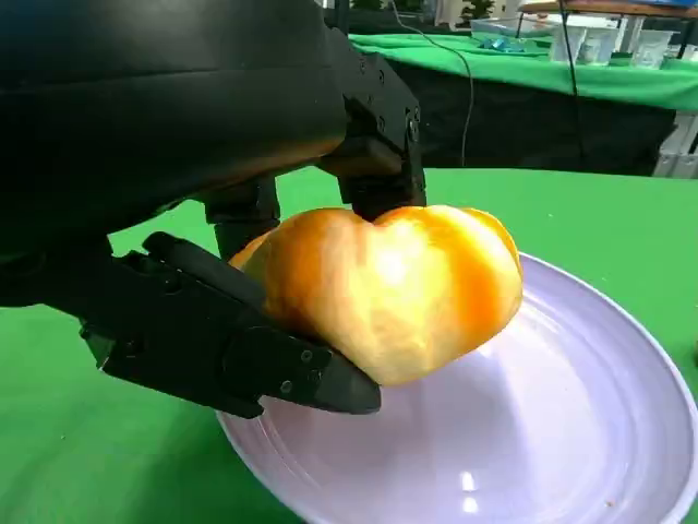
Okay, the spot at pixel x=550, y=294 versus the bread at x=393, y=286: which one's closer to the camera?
The bread at x=393, y=286.
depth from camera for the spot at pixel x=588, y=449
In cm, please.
16.6 centimeters.
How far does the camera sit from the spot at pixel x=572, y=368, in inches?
8.1 inches.
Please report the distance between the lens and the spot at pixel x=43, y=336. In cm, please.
21.3 centimeters.
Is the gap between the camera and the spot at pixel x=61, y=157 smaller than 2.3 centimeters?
Nope.
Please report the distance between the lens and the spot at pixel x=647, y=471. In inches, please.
6.0 inches.
